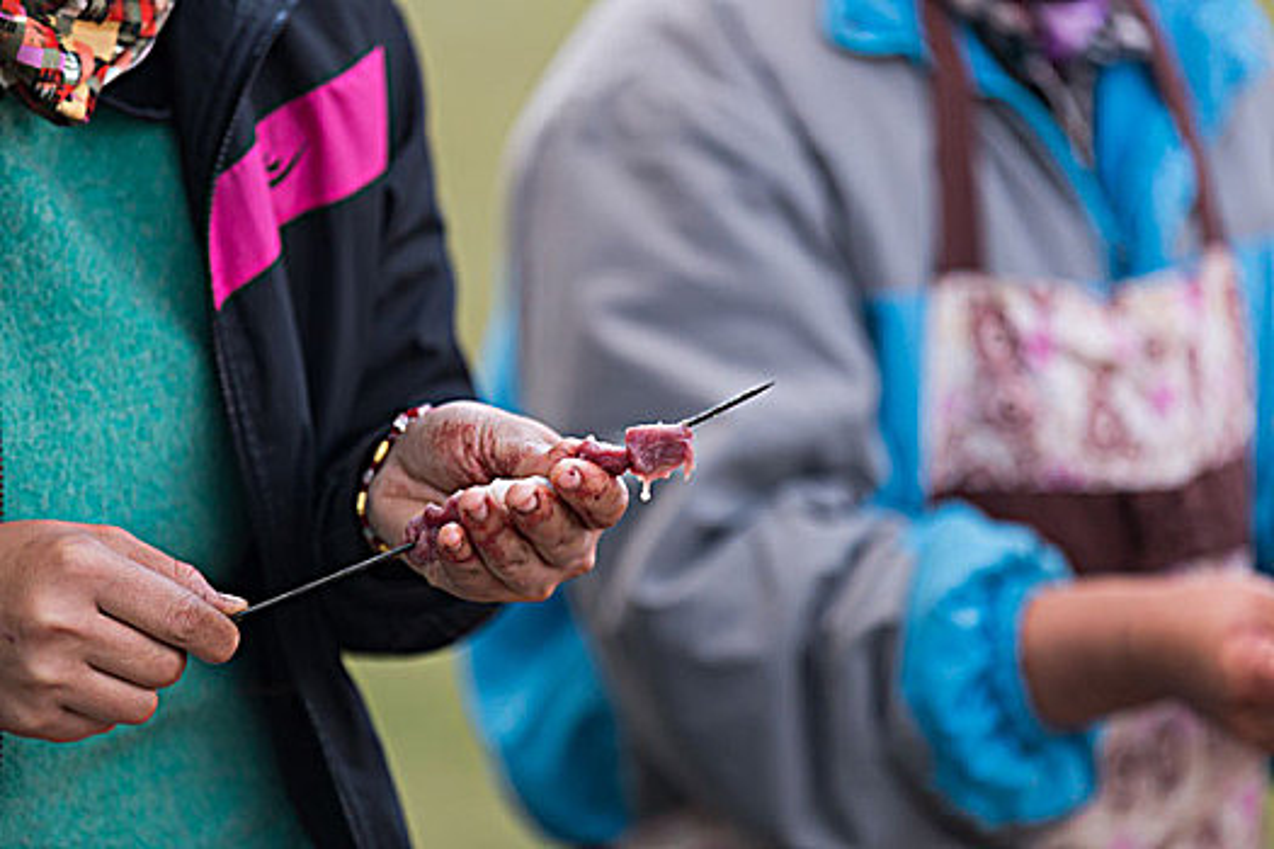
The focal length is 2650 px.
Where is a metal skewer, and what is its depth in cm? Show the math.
Position in the image: (411, 546)
Endpoints: (231, 619), (770, 386)
Apparent span = sqrt((770 - 231)^2 + (619 - 386)^2) = 587 px
Real span ≈ 22.6 cm
Depth = focal length * real span / apparent span = 2650 * 22.6 / 587 = 102.0 cm
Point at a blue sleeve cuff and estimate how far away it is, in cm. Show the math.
Position in the image: (986, 673)
Endpoints: (950, 505), (1017, 823)
Apparent span = sqrt((1017 - 950)^2 + (823 - 505)^2) = 325 px
Real span ≈ 19.1 cm
Depth = focal length * real span / apparent span = 2650 * 19.1 / 325 = 155.7 cm
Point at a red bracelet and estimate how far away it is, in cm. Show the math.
Position in the image: (377, 466)
Endpoints: (362, 534), (406, 411)
Apparent span = sqrt((406 - 362)^2 + (534 - 411)^2) = 131 px
Real span ≈ 5.6 cm
Depth = focal length * real span / apparent span = 2650 * 5.6 / 131 = 113.3 cm
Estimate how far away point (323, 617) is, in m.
1.179
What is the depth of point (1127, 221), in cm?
171.3
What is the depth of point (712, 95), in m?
1.613
